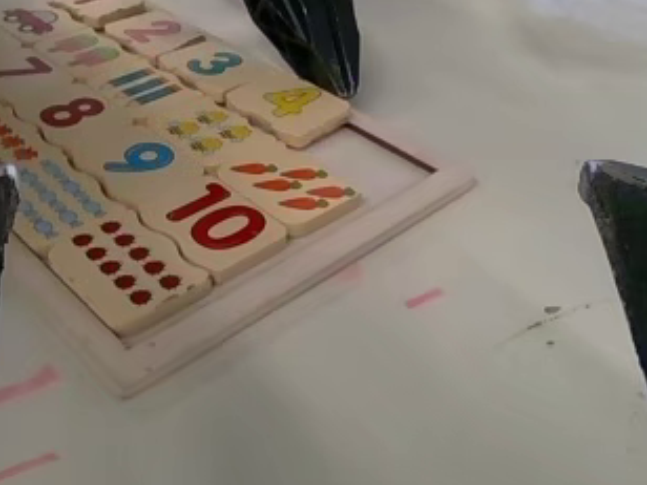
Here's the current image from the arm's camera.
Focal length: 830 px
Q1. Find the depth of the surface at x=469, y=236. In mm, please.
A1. About 237 millimetres.

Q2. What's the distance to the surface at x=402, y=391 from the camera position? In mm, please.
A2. Around 190 millimetres.

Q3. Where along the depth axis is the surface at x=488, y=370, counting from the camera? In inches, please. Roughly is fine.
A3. Depth: 8 inches.

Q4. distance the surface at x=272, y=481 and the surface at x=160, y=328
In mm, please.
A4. Estimated: 47 millimetres.

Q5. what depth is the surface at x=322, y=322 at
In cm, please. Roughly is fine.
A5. About 20 centimetres from the camera.

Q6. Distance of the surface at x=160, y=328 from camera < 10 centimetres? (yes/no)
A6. no

